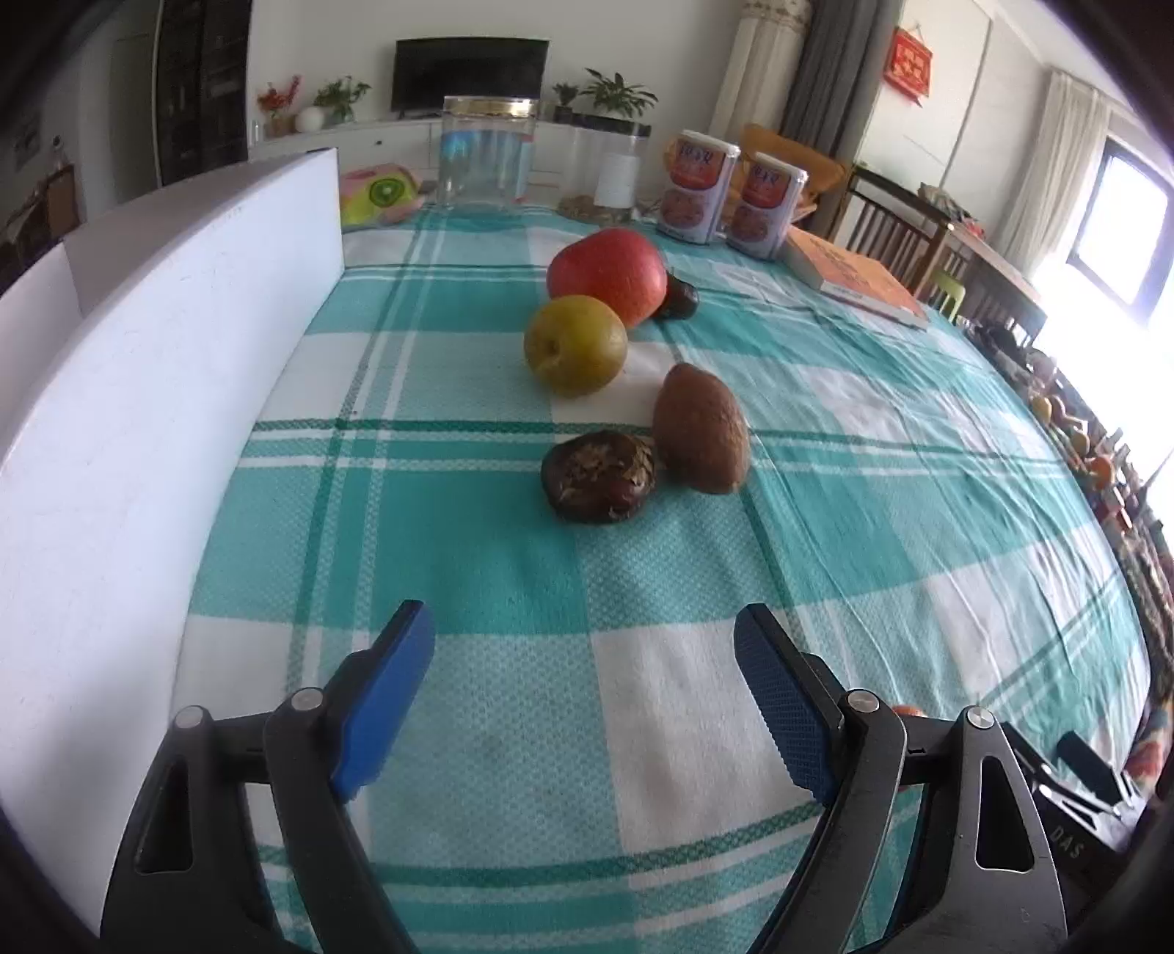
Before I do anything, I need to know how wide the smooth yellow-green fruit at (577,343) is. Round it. 0.05 meters.
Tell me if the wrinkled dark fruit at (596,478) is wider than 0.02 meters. Yes.
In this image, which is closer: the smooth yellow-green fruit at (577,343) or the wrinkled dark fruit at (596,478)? The wrinkled dark fruit.
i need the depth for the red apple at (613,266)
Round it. 0.22 meters.
